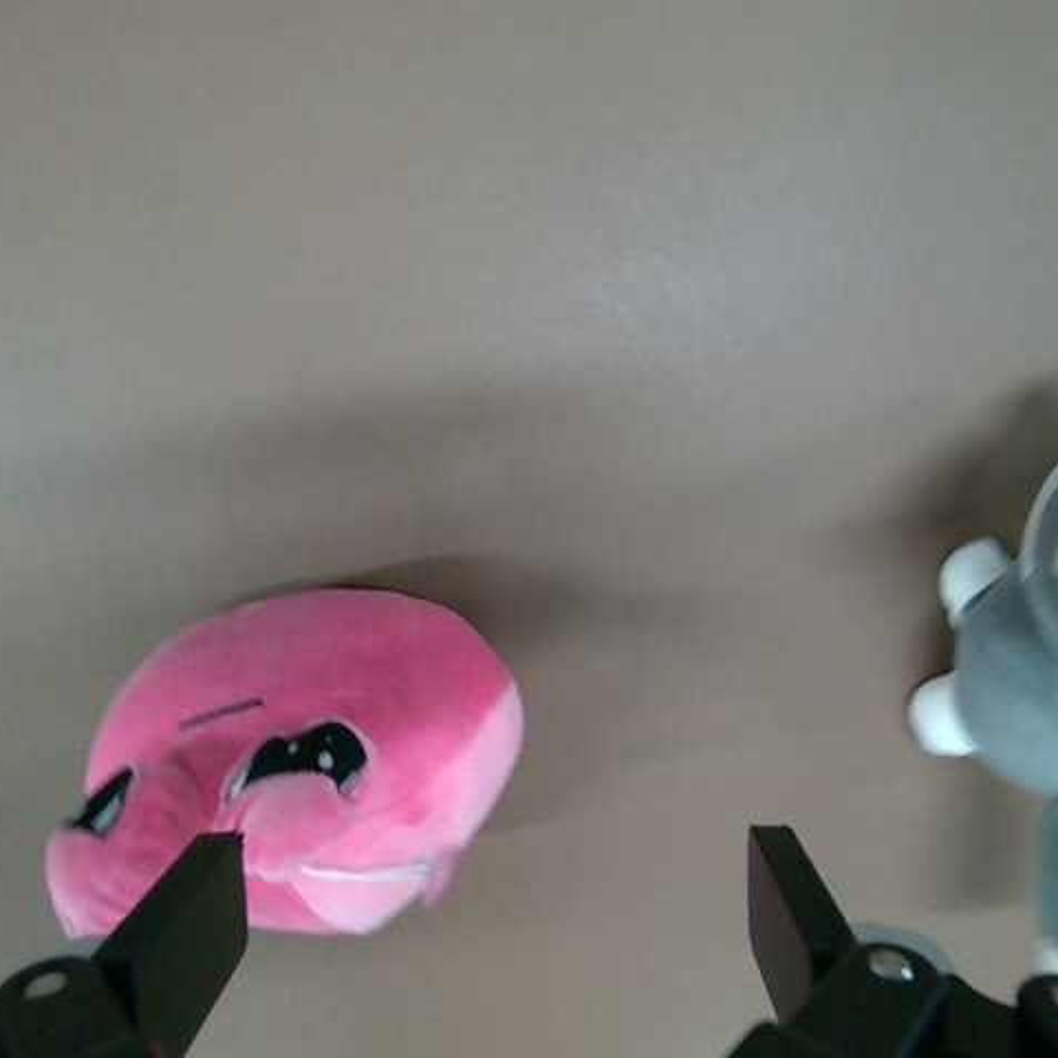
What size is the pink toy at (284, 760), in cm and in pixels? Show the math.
Actual size ≈ 16.7 cm
Opposite edges: (89, 764), (515, 757)
Apparent size = √((515 - 89)² + (764 - 757)²) = 426 px
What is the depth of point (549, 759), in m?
0.459
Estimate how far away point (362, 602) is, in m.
0.375
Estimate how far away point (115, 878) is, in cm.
26.2
